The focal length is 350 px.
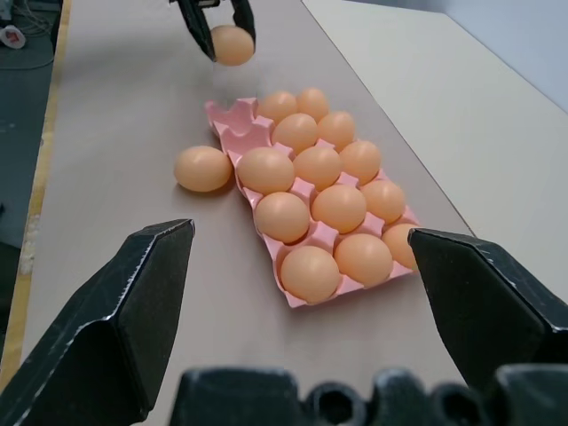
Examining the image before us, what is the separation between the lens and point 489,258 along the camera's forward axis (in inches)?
2.73

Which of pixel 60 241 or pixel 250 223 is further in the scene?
pixel 250 223

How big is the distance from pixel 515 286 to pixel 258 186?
22.4cm

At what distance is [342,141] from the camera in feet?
1.131

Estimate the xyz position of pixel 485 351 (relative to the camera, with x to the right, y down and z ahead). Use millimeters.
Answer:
(41, 28, 69)

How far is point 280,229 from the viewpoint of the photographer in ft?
0.839

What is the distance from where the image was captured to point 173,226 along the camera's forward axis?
86mm

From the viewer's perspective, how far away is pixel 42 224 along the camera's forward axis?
0.845 feet

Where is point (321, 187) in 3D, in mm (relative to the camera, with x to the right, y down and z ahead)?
(35, -21, 299)

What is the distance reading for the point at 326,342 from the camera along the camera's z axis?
0.242 meters

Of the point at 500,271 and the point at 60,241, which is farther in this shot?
the point at 60,241

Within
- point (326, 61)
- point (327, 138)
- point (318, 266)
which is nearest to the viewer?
point (318, 266)

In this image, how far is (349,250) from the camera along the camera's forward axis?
0.255 meters

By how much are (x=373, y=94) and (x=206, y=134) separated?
250 millimetres

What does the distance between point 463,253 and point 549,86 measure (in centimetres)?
67.4

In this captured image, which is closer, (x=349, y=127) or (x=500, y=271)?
(x=500, y=271)

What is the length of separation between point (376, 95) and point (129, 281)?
1.586ft

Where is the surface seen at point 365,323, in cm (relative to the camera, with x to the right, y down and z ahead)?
(6.3, 8.3, 25.9)

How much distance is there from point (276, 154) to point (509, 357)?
0.238 meters

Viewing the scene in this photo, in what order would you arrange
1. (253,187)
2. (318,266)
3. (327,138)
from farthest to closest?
(327,138) > (253,187) > (318,266)

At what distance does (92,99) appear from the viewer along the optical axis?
36.3 centimetres

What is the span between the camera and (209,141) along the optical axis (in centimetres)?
35.6

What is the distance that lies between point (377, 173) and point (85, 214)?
255 millimetres
